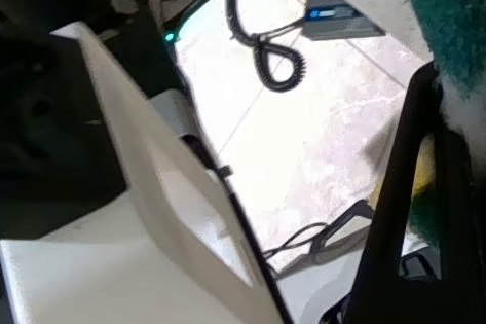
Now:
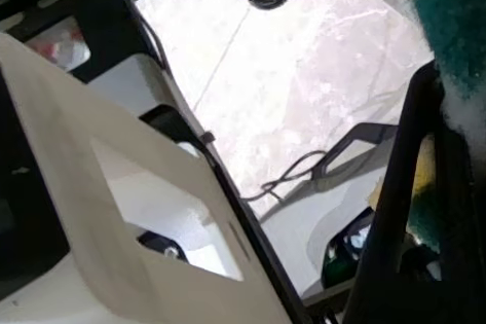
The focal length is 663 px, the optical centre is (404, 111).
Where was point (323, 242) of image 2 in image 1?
[316, 315]
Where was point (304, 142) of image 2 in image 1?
[304, 220]
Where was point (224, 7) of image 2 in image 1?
[238, 88]
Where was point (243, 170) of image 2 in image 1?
hidden
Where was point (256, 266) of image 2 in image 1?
[262, 283]
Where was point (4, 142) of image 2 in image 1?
[82, 102]
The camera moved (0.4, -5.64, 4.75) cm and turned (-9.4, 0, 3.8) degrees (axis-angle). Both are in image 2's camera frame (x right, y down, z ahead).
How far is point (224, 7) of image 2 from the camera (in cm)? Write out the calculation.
In image 1: (238, 88)
Lens distortion: small
With the camera's turn undone = (238, 88) rotated by (9.4, 0, -3.8) degrees = (230, -11)
Disparity in y = -11 - 7 = -18 px
Pixels from centre = -11 - 111 = -122 px
Depth = (focal length · move down - pixels from centre · move ahead) / disparity = (663 · (-5.64) - (-122) · 4.75) / (-18) = (-3739.32 - (-579.5)) / (-18) = -3159.82 / (-18) = 175.5 cm
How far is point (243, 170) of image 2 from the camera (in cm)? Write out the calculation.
In image 1: hidden, so can't triangulate
Depth by eye ≈ 168.4 cm
